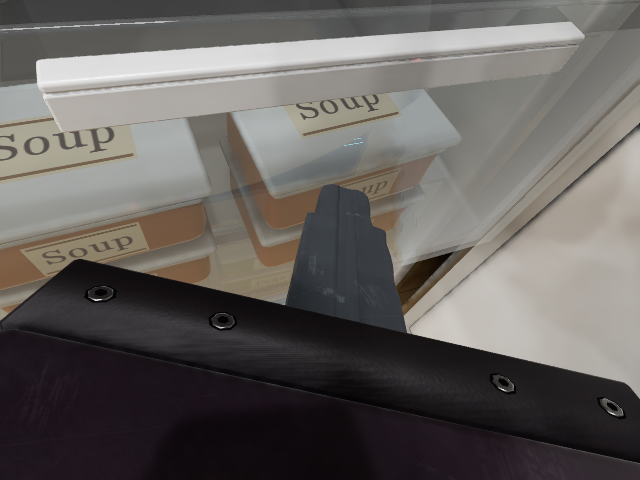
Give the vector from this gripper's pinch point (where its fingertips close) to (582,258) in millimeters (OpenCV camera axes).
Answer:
(224, 30, 172)

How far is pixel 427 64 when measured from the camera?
0.148 metres

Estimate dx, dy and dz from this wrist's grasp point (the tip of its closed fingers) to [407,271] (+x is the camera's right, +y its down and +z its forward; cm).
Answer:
(13.2, 6.4, 46.2)

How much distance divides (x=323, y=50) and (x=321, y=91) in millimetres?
14

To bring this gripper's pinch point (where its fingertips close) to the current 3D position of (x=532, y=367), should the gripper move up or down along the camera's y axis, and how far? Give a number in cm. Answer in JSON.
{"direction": "down", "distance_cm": 3.8}

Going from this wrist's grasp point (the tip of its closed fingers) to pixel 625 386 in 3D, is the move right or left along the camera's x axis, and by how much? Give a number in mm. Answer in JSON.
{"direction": "right", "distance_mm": 51}

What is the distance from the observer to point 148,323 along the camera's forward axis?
6.4 cm

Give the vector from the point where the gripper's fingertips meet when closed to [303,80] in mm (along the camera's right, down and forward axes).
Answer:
(-14, -40, -51)

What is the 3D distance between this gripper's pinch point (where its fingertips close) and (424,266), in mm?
649

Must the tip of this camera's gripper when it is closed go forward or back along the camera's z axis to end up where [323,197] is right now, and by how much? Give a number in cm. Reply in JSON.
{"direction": "back", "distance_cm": 2.2}

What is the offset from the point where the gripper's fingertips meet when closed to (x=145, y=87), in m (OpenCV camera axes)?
(-0.060, -0.031, -0.069)

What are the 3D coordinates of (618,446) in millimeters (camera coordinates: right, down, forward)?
(48, 33, 65)

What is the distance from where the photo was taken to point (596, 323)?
385 mm

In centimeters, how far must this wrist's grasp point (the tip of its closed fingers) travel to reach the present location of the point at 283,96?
6.4

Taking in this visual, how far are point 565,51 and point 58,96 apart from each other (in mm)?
190

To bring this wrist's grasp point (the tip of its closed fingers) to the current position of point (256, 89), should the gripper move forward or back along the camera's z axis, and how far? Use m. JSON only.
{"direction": "back", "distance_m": 0.054}

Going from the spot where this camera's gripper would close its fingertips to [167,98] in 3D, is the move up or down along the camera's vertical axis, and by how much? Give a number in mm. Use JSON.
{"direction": "up", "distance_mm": 30}

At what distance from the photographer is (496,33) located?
0.510 ft

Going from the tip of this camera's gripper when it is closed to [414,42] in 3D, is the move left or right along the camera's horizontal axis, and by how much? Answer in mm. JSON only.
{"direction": "right", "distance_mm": 25}

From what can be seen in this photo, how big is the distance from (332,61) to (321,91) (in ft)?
0.039
